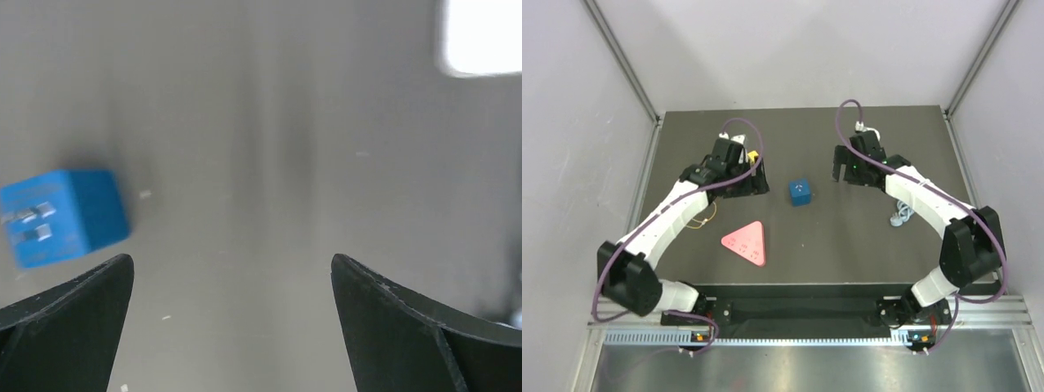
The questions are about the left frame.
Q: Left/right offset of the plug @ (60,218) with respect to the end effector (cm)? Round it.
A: left: 12
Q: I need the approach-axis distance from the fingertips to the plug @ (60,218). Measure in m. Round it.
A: 0.07
